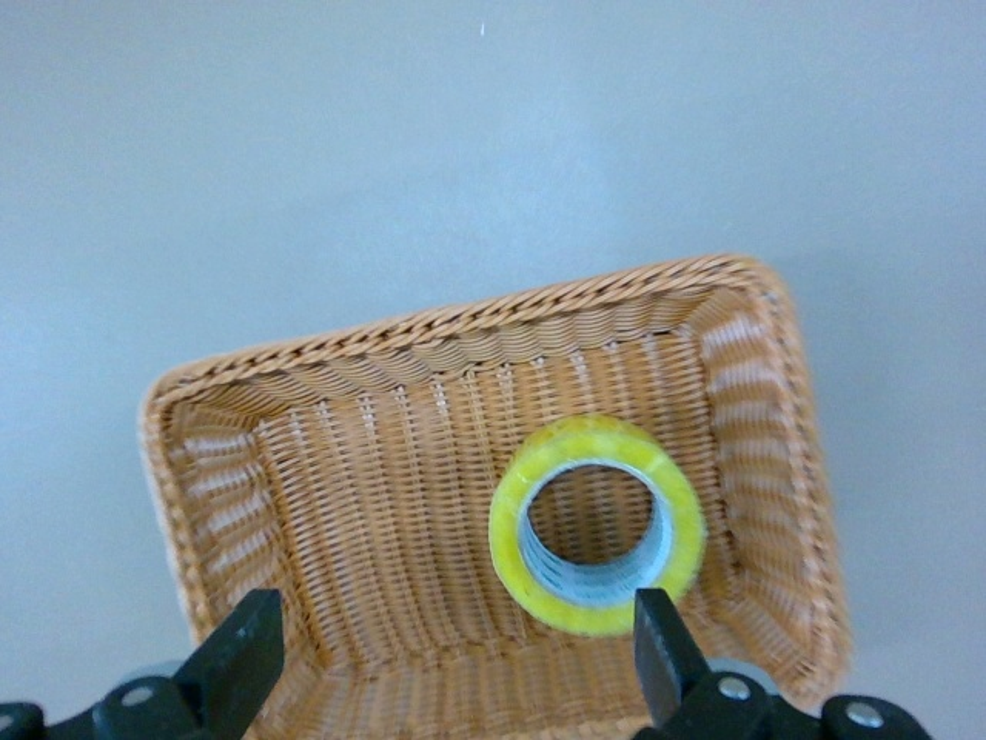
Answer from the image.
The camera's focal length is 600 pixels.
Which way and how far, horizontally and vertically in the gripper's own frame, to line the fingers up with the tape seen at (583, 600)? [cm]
Move 5.2 centimetres right and 6.0 centimetres down.
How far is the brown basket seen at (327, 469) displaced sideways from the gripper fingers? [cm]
Just about 9.5 centimetres left.
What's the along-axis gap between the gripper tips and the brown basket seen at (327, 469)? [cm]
I'd say 20.3 centimetres.
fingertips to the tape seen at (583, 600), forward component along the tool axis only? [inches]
5.0 inches ahead.
